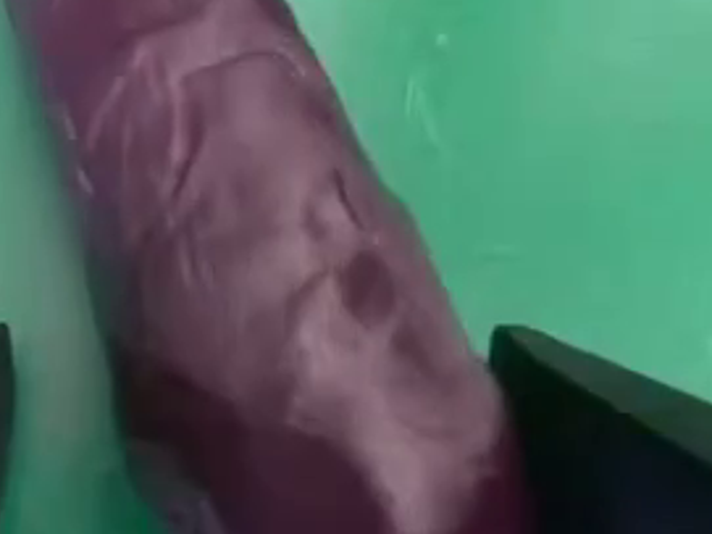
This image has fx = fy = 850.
1. The spot at pixel (261, 188) — depth?
84 millimetres.
2. Is the spot at pixel (166, 456) further back in the scene than the spot at pixel (27, 414)?
No.
3. Is the spot at pixel (348, 493) located more distant from the camera compared to the spot at pixel (463, 143)?
No.
4. Is the spot at pixel (489, 424) less than 39 millimetres away from where the picture was taken?
No.
